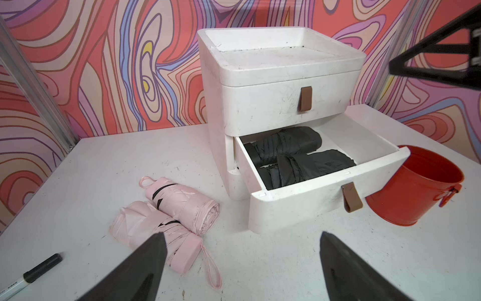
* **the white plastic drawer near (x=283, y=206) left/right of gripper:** right
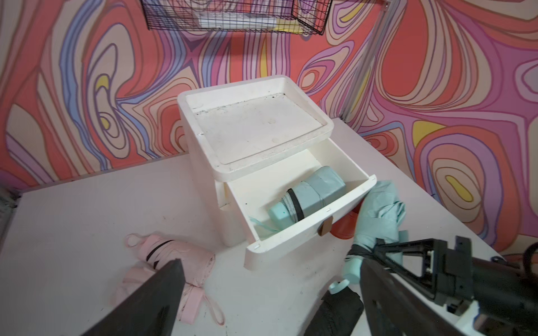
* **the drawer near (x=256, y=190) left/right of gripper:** left
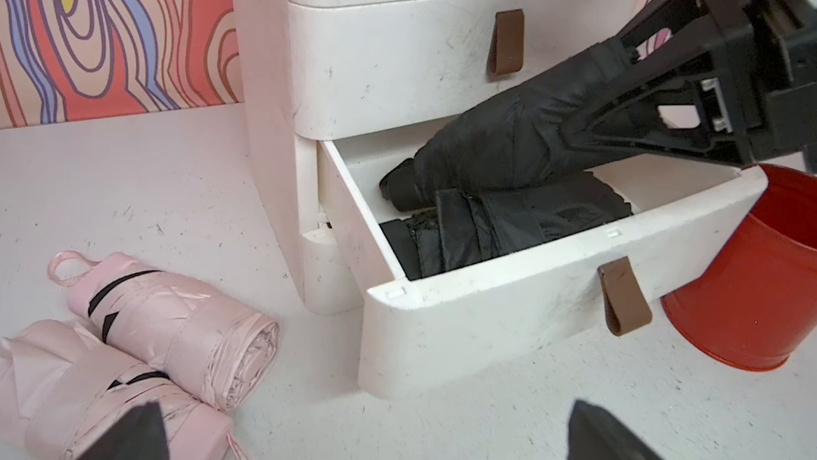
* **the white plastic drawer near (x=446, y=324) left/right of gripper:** right
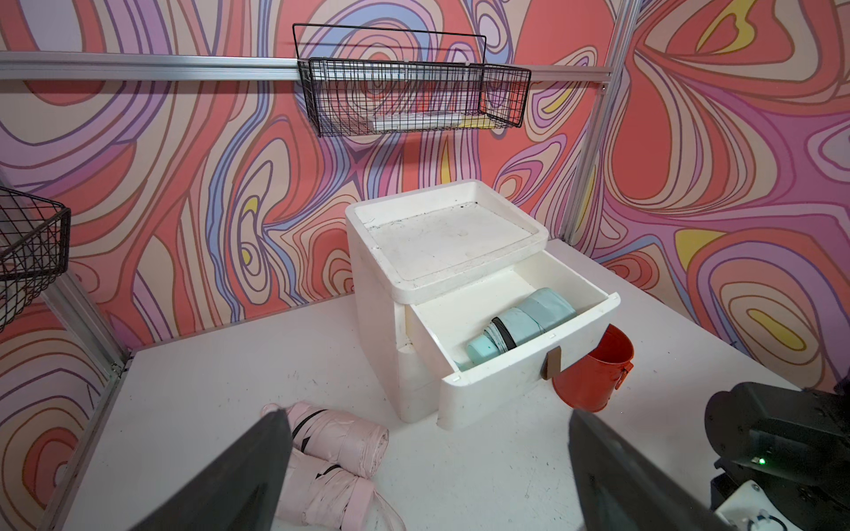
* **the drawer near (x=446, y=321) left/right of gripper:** right
